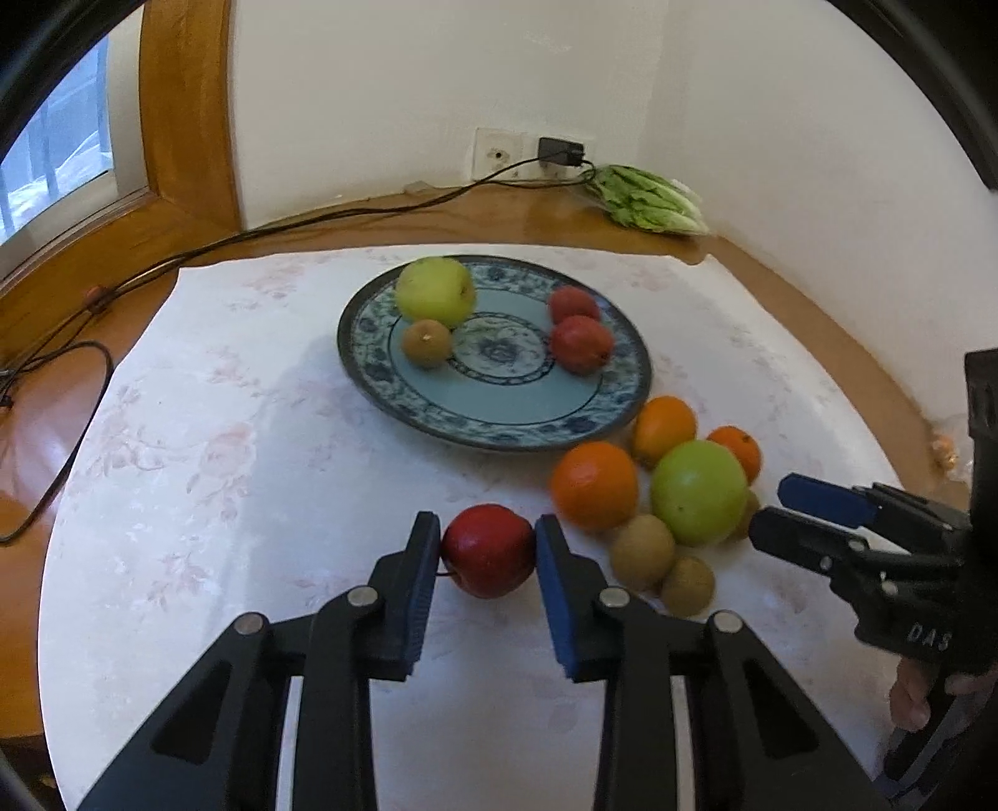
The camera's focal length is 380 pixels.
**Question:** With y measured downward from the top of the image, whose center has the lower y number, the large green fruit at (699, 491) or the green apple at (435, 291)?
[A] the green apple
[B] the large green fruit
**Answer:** [A] the green apple

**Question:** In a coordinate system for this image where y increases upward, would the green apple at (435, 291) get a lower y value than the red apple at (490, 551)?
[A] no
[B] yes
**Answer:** [A] no

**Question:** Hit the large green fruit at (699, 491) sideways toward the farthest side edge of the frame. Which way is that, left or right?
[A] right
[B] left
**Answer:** [B] left

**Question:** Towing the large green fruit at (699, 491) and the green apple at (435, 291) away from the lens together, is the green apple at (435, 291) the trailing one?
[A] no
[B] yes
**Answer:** [A] no

